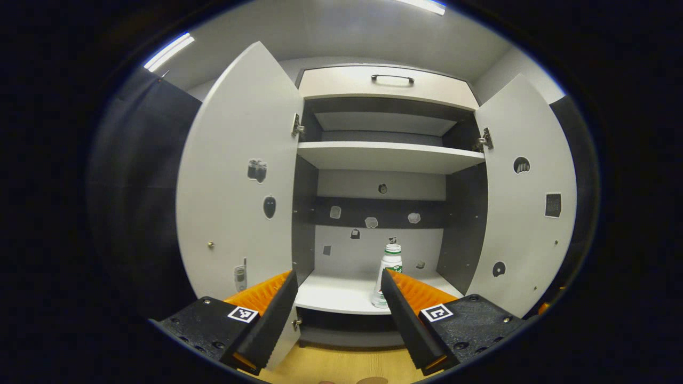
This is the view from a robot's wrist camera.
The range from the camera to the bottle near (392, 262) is 34.4 cm.
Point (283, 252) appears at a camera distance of 31.9 cm.
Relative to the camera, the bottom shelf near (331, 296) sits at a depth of 41.9 cm.
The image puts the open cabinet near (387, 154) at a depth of 40.6 cm.
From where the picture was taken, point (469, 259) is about 34.6 cm away.
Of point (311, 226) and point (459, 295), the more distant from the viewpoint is point (311, 226).
